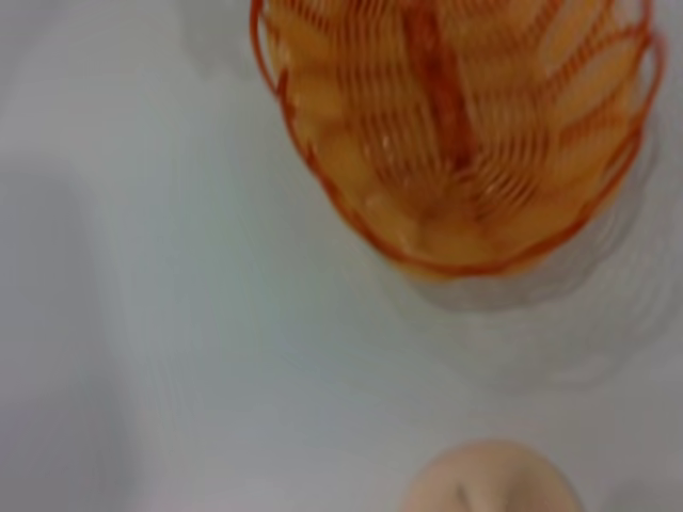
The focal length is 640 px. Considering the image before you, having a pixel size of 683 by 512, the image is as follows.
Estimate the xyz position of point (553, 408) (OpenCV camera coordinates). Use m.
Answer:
(0.077, 0.057, 0.246)

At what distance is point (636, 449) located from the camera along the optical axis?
0.239 metres

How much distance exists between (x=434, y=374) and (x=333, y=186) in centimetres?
8.5

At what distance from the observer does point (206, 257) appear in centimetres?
27.7

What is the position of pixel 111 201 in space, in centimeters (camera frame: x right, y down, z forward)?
(-10.6, -2.5, 29.0)

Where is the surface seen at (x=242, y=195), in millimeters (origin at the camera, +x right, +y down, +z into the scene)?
(-47, -28, 285)

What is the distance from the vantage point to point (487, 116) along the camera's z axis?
0.852 feet

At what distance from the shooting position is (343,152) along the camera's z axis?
24.6 cm

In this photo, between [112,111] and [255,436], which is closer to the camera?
[255,436]

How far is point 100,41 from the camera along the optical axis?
320 mm

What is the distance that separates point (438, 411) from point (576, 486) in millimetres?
55

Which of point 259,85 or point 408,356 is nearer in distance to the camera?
point 408,356

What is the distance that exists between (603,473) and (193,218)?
0.632 ft

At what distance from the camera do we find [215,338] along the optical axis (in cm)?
26.6

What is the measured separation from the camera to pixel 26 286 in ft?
0.919

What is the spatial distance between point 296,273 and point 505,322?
88 millimetres

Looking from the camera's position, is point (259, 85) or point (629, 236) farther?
point (259, 85)

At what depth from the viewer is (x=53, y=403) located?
0.263 meters

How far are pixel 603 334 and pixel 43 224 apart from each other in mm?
241

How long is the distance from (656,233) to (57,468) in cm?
25.6

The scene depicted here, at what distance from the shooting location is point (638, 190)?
0.271 metres
